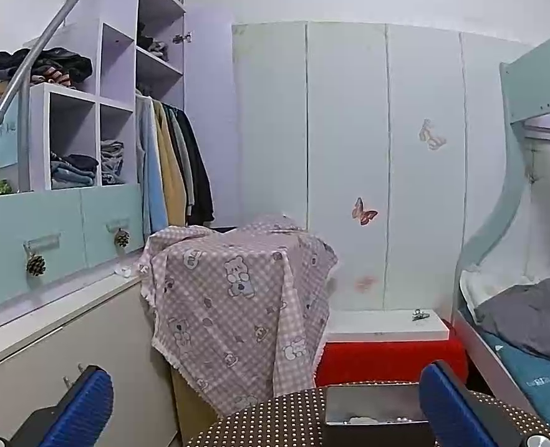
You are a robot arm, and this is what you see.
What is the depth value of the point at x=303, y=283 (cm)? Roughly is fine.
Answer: 139 centimeters
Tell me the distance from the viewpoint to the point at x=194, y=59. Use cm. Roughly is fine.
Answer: 175 centimeters
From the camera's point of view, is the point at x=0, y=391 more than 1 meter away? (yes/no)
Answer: no
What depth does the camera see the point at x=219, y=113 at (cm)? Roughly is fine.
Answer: 178 centimeters
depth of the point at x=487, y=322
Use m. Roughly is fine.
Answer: 1.40 meters
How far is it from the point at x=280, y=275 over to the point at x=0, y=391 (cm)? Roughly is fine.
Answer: 83 centimeters
